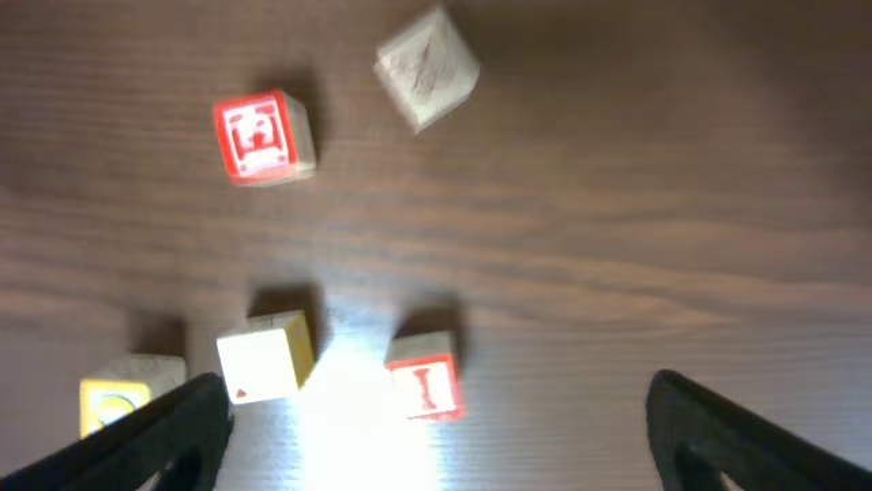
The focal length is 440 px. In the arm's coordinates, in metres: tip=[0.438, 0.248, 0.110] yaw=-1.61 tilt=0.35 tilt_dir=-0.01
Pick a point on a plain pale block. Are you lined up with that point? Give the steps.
Plain pale block: at (141, 375)
Going straight down, the gripper lands at: (435, 295)
Error right in the image ≈ -0.133 m
Error up in the image ≈ -0.033 m
Image right, in the arm's axes = (cos(yaw), sin(yaw)) = (cos(-1.61), sin(-1.61)) = (-0.039, -0.999)
Image up, in the arm's axes = (-sin(yaw), cos(yaw)) = (0.999, -0.039)
Move = error right × image right + error up × image up = -0.133 × (-0.039, -0.999) + (-0.033) × (0.999, -0.039) = (-0.028, 0.134) m
Target = tip + move = (0.438, 0.248) + (-0.028, 0.134) = (0.410, 0.382) m
Distance to move = √((-0.028)² + 0.134²) = 0.137 m
Lined up (within 0.02 m)? 0.137 ≥ 0.02, so no
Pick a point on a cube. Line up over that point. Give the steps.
Cube: at (423, 367)
Going straight down, the gripper lands at: (435, 295)
Error right in the image ≈ -0.005 m
Error up in the image ≈ -0.025 m
Image right, in the arm's axes = (cos(yaw), sin(yaw)) = (cos(-1.61), sin(-1.61)) = (-0.039, -0.999)
Image up, in the arm's axes = (-sin(yaw), cos(yaw)) = (0.999, -0.039)
Move = error right × image right + error up × image up = -0.005 × (-0.039, -0.999) + (-0.025) × (0.999, -0.039) = (-0.025, 0.006) m
Target = tip + move = (0.438, 0.248) + (-0.025, 0.006) = (0.413, 0.254) m
Distance to move = √((-0.025)² + 0.006²) = 0.026 m
Lined up to begin with (within 0.02 m)? 0.026 ≥ 0.02, so no
